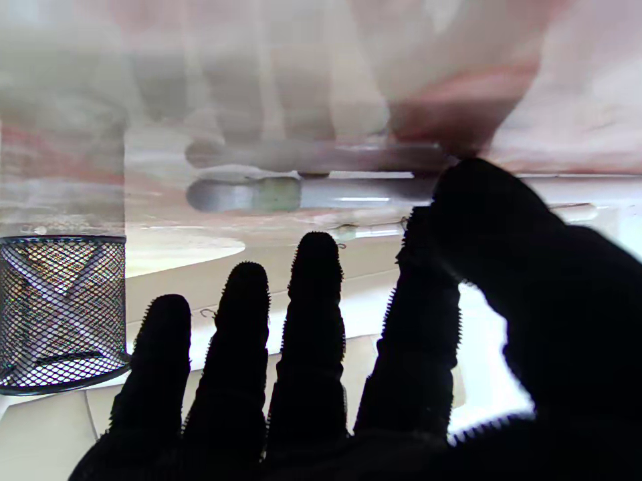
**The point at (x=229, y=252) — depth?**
I'd estimate 50.4 cm.

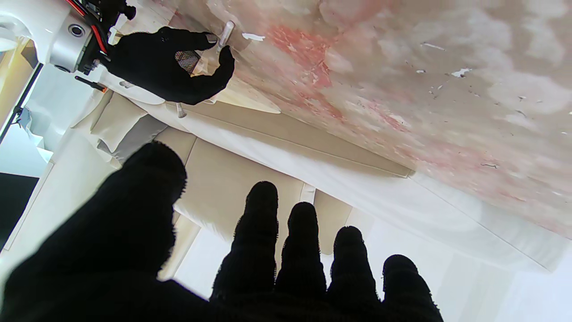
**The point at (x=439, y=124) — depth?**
I'd estimate 24.3 cm.

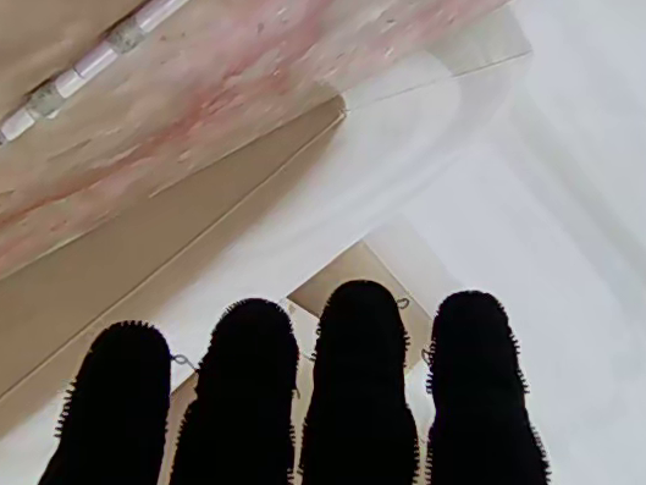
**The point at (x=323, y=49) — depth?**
I'd estimate 46.7 cm.

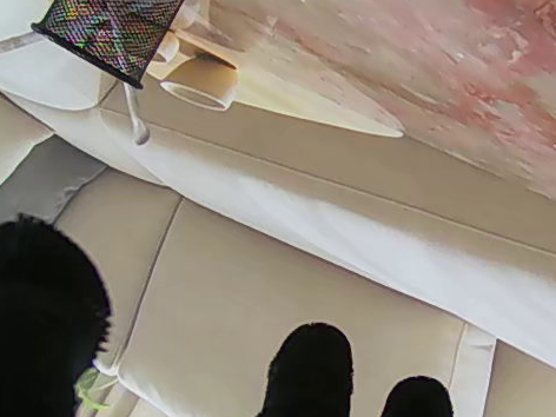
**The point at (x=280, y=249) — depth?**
I'd estimate 68.3 cm.

